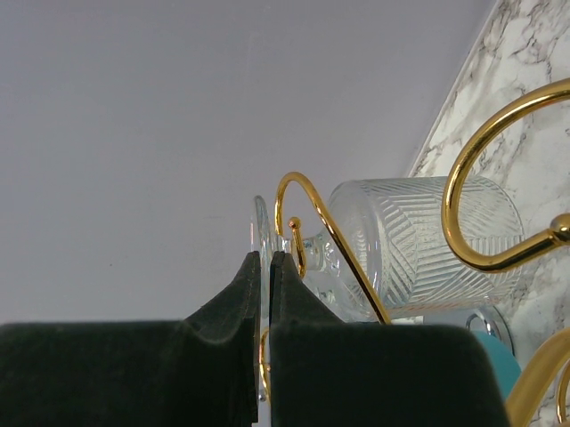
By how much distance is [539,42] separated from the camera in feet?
1.244

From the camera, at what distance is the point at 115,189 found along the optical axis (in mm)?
483

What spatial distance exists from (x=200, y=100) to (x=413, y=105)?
12.05 inches

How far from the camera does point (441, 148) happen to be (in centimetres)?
52.7

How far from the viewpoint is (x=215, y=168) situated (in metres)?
0.503

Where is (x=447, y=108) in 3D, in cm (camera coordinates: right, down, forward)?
(23.5, -15.9, 51.0)

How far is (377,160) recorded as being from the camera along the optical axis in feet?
1.877

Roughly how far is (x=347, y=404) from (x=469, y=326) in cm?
51.9

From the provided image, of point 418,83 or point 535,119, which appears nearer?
point 535,119

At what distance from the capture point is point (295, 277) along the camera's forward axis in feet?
0.365

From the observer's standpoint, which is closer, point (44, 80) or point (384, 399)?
point (384, 399)

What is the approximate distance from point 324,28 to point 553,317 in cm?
41.8

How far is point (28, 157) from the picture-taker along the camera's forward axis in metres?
0.420

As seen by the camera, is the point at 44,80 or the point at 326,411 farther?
the point at 44,80

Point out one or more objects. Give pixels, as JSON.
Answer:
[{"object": "wine glass", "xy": [419, 245]}]

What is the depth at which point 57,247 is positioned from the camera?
524mm

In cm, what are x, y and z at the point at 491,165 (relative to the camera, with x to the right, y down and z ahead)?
(26.2, -6.5, 44.6)

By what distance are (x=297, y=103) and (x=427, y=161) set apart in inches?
9.44
